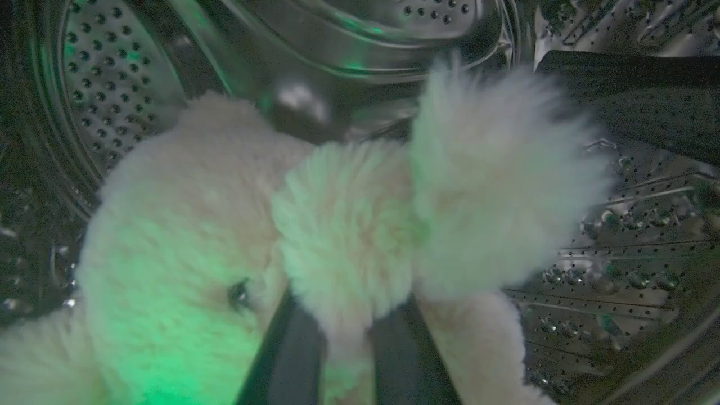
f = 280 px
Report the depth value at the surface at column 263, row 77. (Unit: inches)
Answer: 11.2
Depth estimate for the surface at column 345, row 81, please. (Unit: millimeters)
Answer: 300
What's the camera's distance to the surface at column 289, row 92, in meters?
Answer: 0.295
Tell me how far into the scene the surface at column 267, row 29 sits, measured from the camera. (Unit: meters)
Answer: 0.265
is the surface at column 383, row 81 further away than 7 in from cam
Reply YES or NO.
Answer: YES
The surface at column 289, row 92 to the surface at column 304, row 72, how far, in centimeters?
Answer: 2.6
